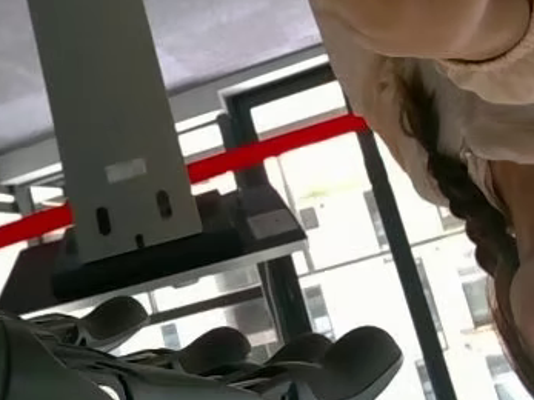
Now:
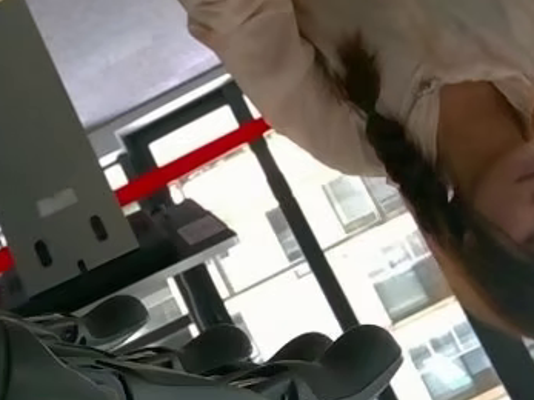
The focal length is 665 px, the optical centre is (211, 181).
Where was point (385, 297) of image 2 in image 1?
[472, 298]
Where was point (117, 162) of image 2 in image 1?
[215, 122]
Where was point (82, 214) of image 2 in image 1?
[149, 187]
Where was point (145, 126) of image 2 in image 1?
[250, 90]
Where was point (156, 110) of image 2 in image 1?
[264, 74]
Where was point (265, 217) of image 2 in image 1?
[362, 196]
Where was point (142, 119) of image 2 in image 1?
[248, 82]
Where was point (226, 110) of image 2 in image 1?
[336, 86]
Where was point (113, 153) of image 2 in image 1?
[212, 112]
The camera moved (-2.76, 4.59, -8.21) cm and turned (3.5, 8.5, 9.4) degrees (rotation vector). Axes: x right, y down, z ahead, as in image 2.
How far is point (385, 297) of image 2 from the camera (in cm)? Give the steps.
In image 1: (472, 298)
Lens distortion: small
Corrected for the turn = (472, 298) rotated by (-3.5, -8.5, -9.4) degrees = (384, 299)
Shift in y = 299 − 297 = 2 px, too small to triangulate
Depth ≈ 352.7 cm
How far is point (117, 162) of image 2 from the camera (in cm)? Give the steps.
In image 1: (215, 122)
Lens distortion: small
Corrected for the turn = (215, 122) rotated by (-3.5, -8.5, -9.4) degrees = (110, 171)
Shift in y = 171 − 162 = 9 px, too small to triangulate
Depth ≈ 372.7 cm
